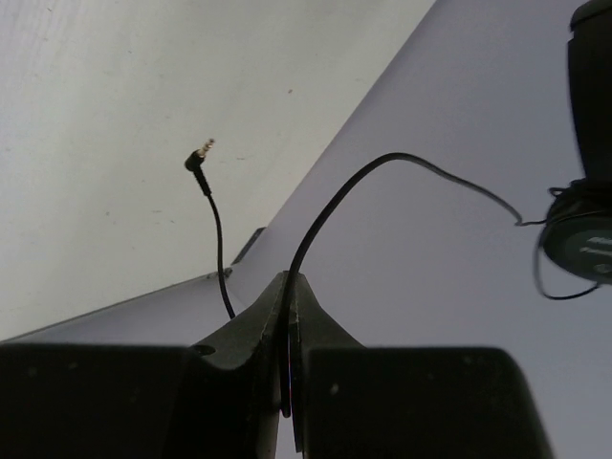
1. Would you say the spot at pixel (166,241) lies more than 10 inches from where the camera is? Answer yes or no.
Yes.
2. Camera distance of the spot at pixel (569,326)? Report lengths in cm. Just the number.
57.4
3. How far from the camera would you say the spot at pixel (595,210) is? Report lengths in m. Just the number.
0.199
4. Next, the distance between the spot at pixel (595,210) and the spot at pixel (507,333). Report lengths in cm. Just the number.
48.5
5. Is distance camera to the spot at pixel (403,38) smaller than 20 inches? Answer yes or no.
No.
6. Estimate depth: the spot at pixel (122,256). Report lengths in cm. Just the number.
48.4
